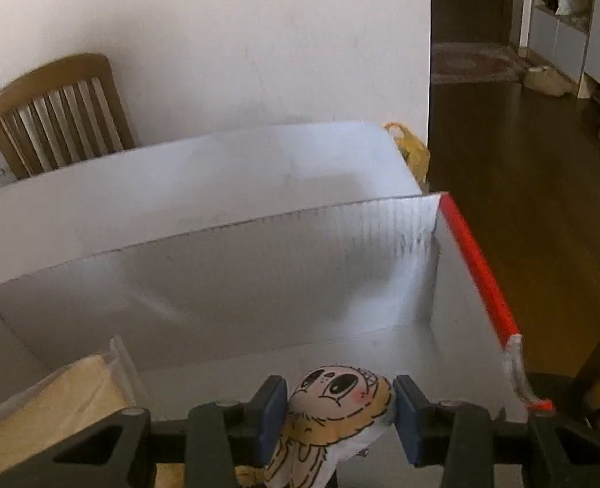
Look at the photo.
From the look of it, the point at (x=272, y=105) is 1.18 m from the camera.
The distance from the camera to the point at (x=580, y=222) is 1.29 m.
The point at (x=49, y=201) lies at roughly 0.46 m from the camera.
In the depth comparison of the point at (x=83, y=102) and the point at (x=347, y=332), the closer one is the point at (x=347, y=332).
